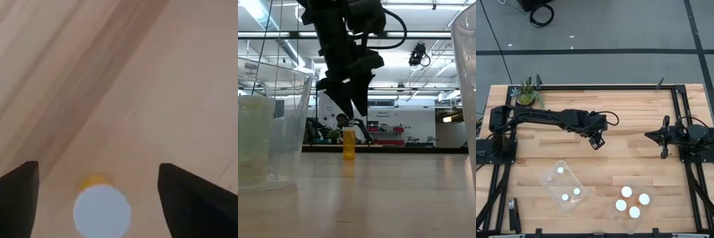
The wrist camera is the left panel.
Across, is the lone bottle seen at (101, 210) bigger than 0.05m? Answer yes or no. no
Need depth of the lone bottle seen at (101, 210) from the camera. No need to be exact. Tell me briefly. The depth of the lone bottle seen at (101, 210) is 13cm.
